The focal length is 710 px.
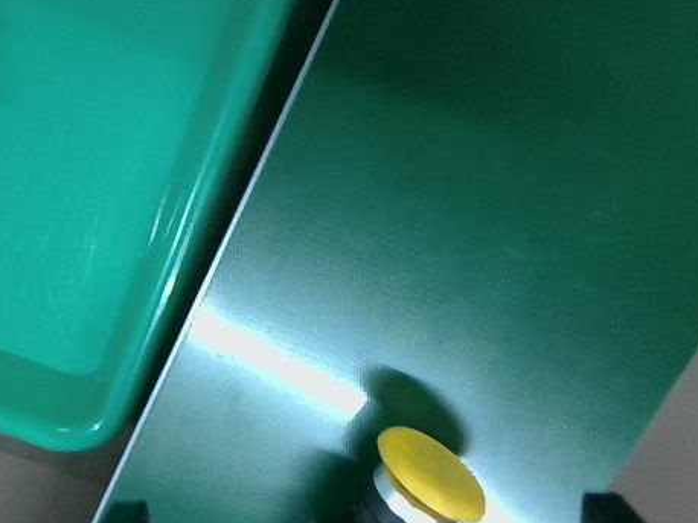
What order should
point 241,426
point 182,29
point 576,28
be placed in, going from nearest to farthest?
1. point 576,28
2. point 241,426
3. point 182,29

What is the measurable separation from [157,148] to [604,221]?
0.16 meters

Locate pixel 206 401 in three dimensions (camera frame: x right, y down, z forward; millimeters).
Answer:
(-46, 45, 226)

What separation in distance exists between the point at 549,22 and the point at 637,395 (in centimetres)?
12.0

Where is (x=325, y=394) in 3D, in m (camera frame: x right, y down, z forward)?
(-0.008, 0.043, 0.228)

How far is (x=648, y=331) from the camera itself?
0.23 m

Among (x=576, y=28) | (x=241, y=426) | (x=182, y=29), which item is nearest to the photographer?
(x=576, y=28)

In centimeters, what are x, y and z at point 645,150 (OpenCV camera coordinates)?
(8.7, -3.3, 21.3)

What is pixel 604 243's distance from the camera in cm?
22.0

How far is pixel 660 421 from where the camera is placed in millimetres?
318

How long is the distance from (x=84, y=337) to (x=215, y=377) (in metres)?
0.09

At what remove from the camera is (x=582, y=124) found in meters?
0.21

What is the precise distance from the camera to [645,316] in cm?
22.7

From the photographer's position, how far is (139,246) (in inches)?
10.91

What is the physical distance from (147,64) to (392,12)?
105mm

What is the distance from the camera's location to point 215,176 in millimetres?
246

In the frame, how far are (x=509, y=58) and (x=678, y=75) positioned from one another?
4.9 centimetres

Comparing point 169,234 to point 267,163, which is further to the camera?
point 169,234

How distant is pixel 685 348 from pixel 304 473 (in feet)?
0.42

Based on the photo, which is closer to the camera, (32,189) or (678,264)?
(678,264)

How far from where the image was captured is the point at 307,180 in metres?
0.21

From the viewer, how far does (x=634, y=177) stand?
21.5 cm
